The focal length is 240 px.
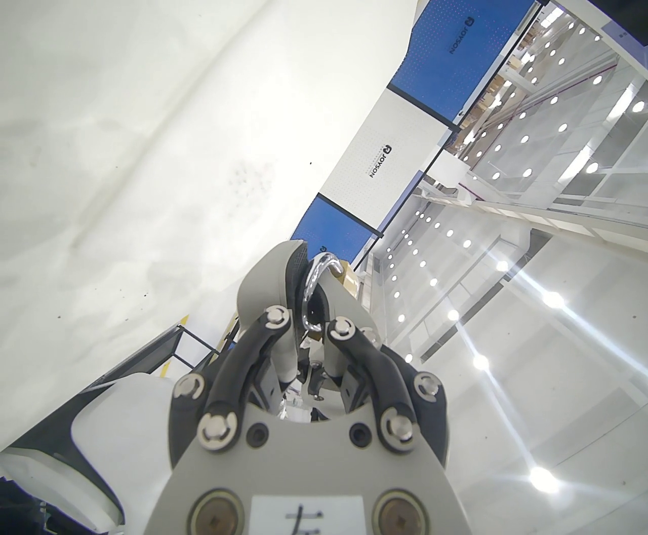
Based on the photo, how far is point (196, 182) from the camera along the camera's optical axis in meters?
0.196

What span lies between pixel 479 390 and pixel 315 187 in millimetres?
9817

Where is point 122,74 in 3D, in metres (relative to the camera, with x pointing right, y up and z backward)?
(-0.089, 0.089, -0.103)

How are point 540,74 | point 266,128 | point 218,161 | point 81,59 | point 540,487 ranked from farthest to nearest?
point 540,74 → point 540,487 → point 266,128 → point 218,161 → point 81,59

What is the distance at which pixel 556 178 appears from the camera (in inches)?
268.08

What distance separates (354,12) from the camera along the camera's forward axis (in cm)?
23.0

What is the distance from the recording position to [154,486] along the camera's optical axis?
32.3cm

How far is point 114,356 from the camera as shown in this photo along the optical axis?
257 millimetres

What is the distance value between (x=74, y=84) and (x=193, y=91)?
0.216 ft

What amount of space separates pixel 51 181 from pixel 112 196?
34 mm

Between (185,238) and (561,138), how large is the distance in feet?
36.047

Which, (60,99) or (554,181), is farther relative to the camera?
(554,181)

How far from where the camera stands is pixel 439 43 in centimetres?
225.7

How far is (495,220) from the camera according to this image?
895.5cm

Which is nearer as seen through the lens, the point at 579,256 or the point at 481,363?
the point at 579,256

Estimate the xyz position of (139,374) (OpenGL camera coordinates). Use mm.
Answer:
(-339, -204, -451)

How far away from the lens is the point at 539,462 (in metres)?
5.499
